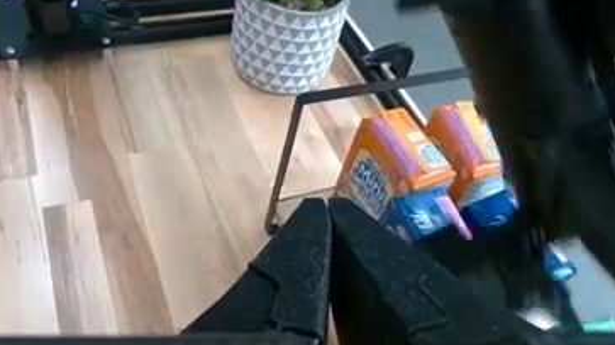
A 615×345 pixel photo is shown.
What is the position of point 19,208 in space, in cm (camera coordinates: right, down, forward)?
(-27.3, 3.5, 50.9)

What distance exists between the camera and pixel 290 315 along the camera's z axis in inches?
2.50

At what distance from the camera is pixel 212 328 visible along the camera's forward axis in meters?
0.06

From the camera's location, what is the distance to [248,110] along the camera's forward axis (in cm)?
65.4

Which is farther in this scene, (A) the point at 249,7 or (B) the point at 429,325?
(A) the point at 249,7

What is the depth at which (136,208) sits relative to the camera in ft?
1.76

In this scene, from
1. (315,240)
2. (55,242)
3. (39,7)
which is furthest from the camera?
(39,7)

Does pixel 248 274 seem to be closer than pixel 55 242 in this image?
Yes

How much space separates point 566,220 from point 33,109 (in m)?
0.54

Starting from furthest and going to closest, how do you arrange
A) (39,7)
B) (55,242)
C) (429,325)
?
(39,7) > (55,242) > (429,325)

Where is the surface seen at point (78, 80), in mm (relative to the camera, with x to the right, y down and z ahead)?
(-270, -108, 628)

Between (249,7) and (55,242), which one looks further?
(249,7)

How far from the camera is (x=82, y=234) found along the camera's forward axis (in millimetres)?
508

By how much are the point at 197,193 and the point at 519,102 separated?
390 mm

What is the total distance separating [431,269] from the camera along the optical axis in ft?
0.25

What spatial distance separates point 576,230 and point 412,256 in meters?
0.19

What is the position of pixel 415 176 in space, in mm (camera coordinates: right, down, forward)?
(78, 3, 404)

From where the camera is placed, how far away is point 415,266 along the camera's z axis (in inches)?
3.05

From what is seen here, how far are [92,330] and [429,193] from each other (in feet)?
0.97

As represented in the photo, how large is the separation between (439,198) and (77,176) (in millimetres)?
358

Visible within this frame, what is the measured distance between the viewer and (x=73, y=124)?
587mm

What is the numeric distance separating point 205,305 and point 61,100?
0.968 feet

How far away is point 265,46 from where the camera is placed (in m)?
0.62
